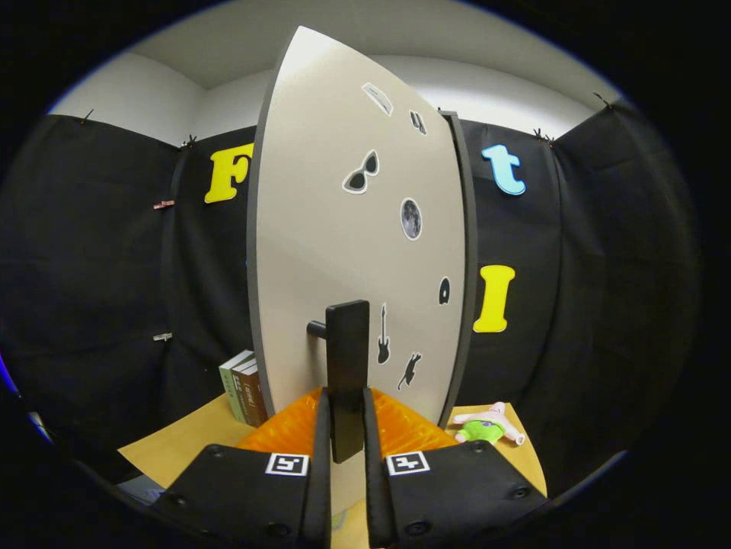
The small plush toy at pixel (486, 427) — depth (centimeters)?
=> 44.4 centimeters
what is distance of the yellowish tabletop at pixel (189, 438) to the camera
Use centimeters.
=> 40.1 centimeters
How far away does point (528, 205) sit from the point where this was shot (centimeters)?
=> 79.5 centimeters
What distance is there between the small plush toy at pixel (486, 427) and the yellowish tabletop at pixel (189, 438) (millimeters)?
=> 784 millimeters
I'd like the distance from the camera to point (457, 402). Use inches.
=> 34.9 inches
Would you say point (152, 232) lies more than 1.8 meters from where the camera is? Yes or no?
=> No
